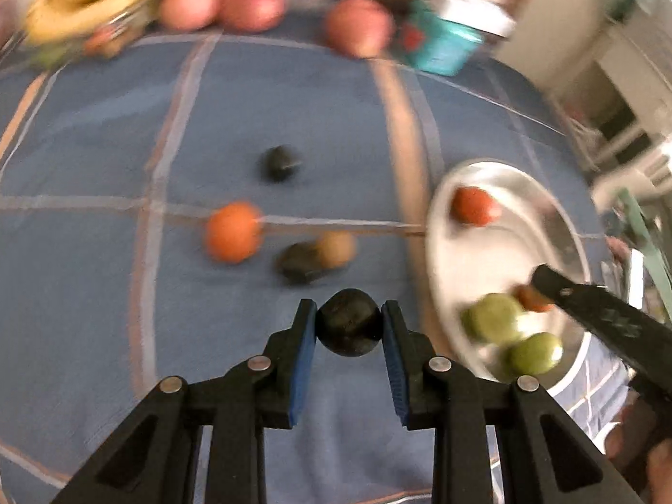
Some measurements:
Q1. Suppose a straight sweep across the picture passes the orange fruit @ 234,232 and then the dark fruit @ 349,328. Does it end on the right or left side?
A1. right

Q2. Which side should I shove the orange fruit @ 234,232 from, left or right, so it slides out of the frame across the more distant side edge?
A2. left

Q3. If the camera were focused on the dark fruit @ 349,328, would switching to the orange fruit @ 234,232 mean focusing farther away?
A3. yes

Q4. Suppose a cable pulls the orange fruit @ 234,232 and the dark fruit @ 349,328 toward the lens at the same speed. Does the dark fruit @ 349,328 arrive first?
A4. yes

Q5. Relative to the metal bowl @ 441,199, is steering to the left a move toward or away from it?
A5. away from

